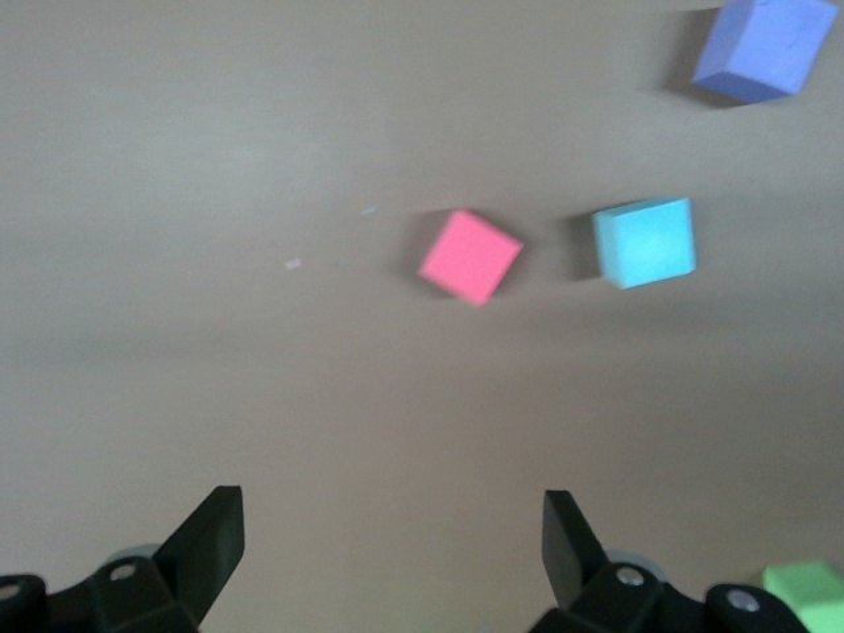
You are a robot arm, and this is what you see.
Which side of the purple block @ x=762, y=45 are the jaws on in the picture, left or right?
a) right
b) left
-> b)
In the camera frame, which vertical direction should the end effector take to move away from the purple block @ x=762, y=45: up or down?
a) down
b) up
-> a)
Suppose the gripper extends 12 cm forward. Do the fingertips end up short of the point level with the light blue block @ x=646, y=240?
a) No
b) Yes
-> b)
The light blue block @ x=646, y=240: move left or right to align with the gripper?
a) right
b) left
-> b)
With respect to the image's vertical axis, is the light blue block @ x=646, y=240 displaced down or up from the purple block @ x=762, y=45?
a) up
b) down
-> b)
